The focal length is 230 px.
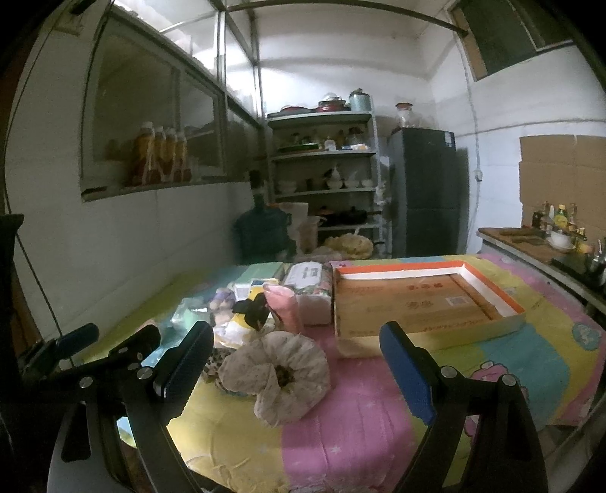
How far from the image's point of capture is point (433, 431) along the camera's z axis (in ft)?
0.150

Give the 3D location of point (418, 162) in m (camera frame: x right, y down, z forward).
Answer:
(1.018, -0.814, 1.674)

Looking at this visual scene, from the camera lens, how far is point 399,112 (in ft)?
6.177

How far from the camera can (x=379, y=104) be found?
2003mm

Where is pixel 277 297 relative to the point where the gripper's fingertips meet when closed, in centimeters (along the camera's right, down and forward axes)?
(-2.6, 0.7, 13.4)

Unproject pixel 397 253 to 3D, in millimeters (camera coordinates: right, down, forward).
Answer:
(969, -49, 2153)

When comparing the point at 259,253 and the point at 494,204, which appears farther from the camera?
the point at 494,204

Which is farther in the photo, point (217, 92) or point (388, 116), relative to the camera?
point (388, 116)

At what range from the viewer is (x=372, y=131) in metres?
1.841

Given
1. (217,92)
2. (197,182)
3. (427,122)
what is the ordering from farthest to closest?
(427,122), (217,92), (197,182)

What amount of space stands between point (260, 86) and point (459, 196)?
92.18 inches

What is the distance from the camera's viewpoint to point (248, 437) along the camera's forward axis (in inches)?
6.72

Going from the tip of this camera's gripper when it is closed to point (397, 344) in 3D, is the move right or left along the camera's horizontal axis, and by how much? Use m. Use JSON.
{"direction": "right", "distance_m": 0.043}

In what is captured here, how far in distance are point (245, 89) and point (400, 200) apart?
178.9 cm

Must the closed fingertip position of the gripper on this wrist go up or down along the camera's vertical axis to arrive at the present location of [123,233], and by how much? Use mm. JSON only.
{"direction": "up", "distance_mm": 94}

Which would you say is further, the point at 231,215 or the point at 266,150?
the point at 266,150

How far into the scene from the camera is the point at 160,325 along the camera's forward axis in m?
0.366

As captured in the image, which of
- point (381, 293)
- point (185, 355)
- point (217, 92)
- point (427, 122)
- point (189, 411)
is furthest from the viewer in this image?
point (427, 122)

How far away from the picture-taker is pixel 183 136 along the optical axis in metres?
0.655

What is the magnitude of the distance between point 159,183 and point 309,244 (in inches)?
46.87

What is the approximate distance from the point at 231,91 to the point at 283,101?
896 mm

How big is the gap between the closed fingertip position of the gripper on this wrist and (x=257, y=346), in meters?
0.113

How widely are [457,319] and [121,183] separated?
786 mm

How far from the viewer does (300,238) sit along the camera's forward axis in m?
1.582

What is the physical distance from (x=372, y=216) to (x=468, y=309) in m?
1.976

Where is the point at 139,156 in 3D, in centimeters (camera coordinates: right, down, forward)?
(-42.0, -27.1, 46.6)

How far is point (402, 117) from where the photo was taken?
6.067 feet
